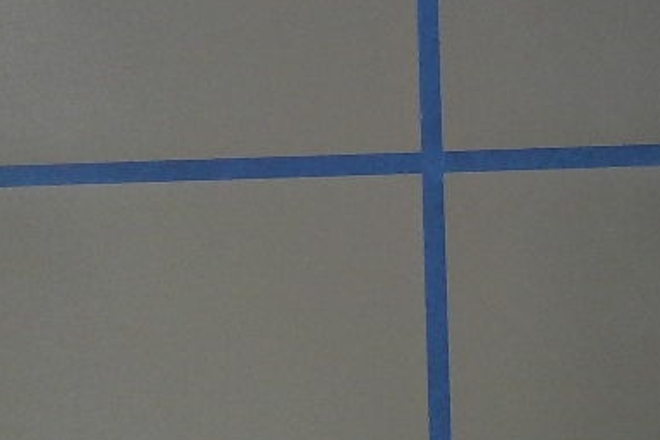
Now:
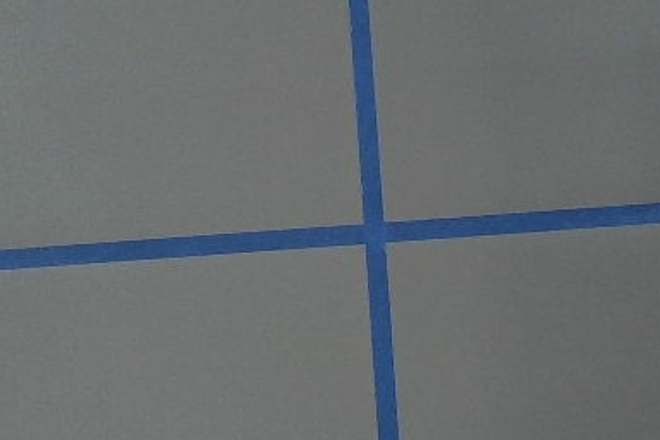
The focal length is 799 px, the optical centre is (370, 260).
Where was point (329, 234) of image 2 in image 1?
[383, 161]
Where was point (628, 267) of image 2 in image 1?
out of view
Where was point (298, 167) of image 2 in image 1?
[353, 89]
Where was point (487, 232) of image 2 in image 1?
[551, 166]
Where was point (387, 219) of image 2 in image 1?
[446, 147]
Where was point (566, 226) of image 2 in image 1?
[635, 162]
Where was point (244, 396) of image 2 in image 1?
[289, 327]
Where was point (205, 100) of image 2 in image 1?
[257, 14]
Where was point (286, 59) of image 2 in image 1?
out of view
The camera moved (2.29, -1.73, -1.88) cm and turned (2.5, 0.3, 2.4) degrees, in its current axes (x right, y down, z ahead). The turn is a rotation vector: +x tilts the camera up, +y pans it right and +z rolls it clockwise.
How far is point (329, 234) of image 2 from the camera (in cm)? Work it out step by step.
In image 1: (383, 161)
Lens distortion: small
Corrected for the turn = (383, 161) rotated by (-2.5, -0.3, -2.4) degrees = (375, 196)
Parallax in x = 375 − 329 = 46 px
Pixels from centre = 375 − 370 = 5 px
Depth = (focal length × move right − pixels from centre × move ahead) ÷ parallax = (799 × 2.29 − 5 × (-1.88)) ÷ 46 = (1829.71 − (-9.4)) ÷ 46 = 1839.11 ÷ 46 = 40.0 cm
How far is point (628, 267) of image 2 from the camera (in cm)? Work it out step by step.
In image 1: out of view, so can't triangulate
Depth by eye ≈ 38.6 cm
